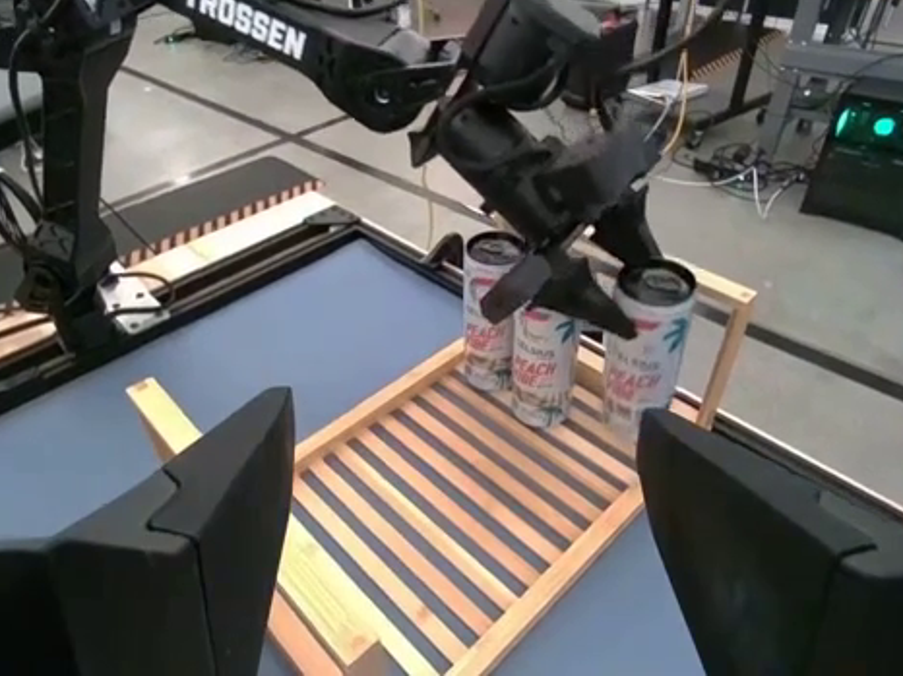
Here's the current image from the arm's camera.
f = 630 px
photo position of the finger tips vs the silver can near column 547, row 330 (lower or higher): lower
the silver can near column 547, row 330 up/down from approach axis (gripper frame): down by 12.6 cm
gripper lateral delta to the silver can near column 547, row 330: right by 8.8 cm
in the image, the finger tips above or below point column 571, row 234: below
